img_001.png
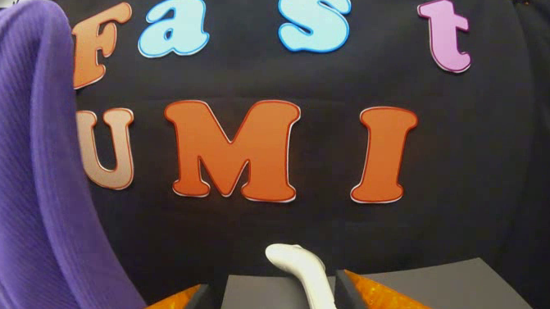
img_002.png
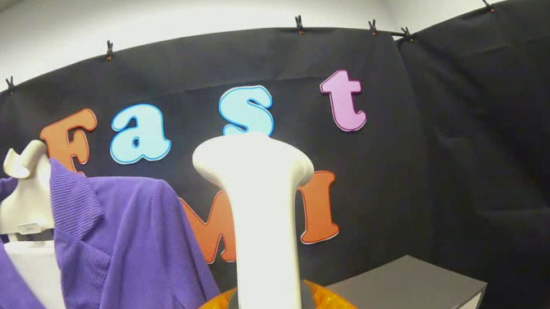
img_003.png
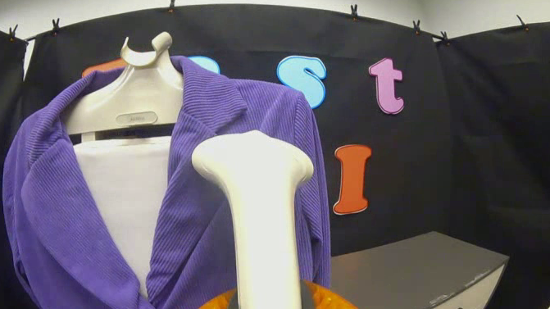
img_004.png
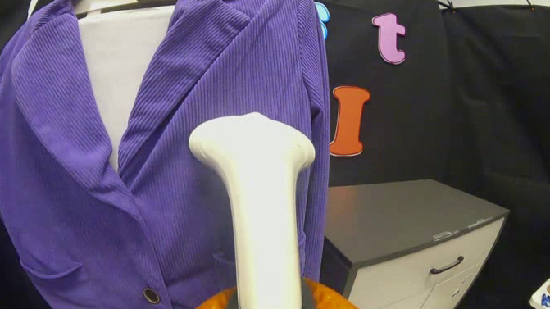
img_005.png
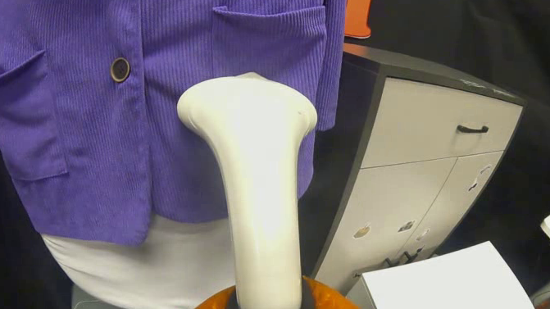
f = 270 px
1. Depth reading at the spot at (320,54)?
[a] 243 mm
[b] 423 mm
[a] 243 mm
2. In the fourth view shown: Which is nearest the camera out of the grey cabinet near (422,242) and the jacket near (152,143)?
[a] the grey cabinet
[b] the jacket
[b] the jacket
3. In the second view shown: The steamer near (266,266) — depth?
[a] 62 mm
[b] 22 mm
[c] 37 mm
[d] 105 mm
[d] 105 mm
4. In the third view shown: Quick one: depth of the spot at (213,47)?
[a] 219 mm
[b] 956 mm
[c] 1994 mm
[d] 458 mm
[b] 956 mm
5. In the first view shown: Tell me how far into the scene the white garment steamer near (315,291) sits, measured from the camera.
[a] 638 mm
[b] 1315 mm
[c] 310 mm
[c] 310 mm
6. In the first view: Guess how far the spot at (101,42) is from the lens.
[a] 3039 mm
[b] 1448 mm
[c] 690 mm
[c] 690 mm
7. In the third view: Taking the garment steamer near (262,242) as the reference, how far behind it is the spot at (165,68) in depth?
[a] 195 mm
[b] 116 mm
[a] 195 mm
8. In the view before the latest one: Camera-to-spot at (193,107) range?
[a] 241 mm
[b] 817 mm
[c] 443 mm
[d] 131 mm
[a] 241 mm
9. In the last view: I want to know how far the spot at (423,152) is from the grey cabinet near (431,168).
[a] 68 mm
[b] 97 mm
[a] 68 mm
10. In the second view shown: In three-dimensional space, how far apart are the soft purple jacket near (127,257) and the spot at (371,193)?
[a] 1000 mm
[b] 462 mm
[a] 1000 mm
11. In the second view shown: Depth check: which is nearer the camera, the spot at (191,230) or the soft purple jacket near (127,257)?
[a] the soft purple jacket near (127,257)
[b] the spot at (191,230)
[a] the soft purple jacket near (127,257)
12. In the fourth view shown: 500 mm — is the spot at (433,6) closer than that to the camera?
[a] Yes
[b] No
[b] No
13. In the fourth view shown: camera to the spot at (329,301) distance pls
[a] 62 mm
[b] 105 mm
[b] 105 mm
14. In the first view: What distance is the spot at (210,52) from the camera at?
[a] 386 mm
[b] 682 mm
[b] 682 mm
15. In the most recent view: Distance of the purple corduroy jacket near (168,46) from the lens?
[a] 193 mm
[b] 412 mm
[a] 193 mm
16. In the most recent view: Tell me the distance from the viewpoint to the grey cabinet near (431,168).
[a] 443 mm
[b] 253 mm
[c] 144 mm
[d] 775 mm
[a] 443 mm
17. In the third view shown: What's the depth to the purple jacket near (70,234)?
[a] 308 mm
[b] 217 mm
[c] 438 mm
[b] 217 mm
